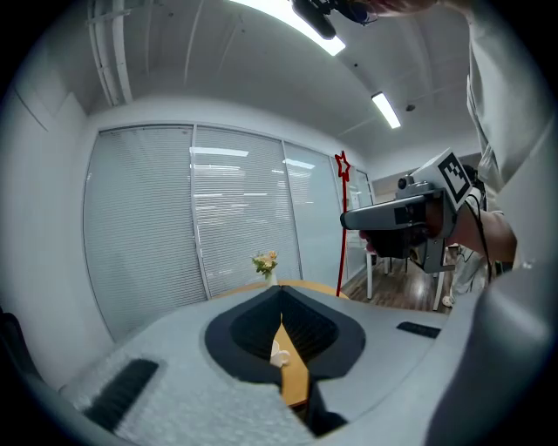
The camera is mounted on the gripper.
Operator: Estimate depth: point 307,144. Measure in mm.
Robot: 1887 millimetres
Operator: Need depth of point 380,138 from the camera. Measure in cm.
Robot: 263.5 centimetres
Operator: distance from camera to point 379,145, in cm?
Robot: 271.4 centimetres
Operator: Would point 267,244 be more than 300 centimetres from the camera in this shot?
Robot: no
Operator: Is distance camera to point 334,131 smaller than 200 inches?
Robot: yes
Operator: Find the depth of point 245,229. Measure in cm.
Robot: 127.5 centimetres
